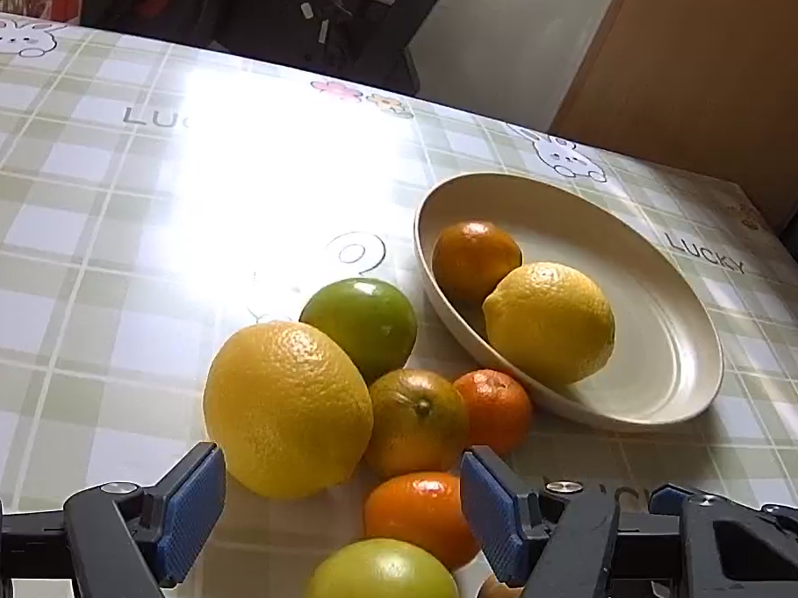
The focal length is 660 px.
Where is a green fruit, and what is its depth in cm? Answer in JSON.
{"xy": [362, 314], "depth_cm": 25.0}
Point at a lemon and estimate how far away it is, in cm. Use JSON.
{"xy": [289, 413], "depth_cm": 19.7}
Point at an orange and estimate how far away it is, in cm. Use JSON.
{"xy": [410, 508], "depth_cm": 20.2}
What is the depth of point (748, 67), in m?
0.578
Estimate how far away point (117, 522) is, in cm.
8.7
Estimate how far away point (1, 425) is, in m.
0.211
